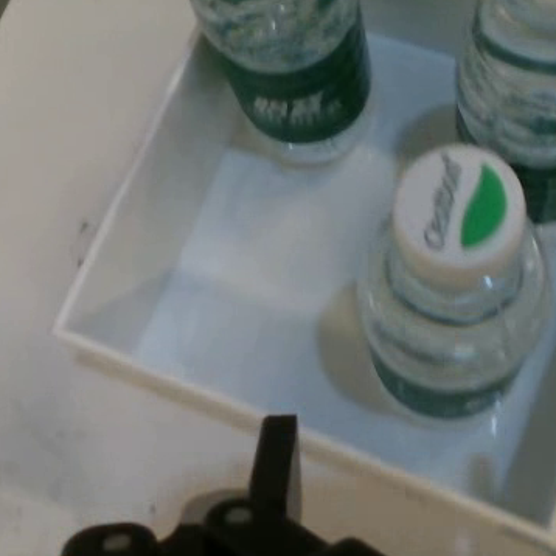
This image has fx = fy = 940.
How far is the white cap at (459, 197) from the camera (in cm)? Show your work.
Actual size ~ 3.6 cm
Edge pixels: (459, 146), (459, 289)
Size in pixels = 289 - 146 = 143 px
Depth = focal length * actual size / size in pixels = 940 * 3.6 / 143 = 23.7 cm
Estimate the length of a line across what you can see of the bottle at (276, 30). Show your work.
Actual size ~ 5.8 cm
Edge pixels: (210, 41), (360, 17)
Size in pixels = sqrt((360 - 210)**2 + (41 - 17)**2) = 152 px
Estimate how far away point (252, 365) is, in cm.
41.9
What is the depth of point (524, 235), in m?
0.236
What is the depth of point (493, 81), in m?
0.300
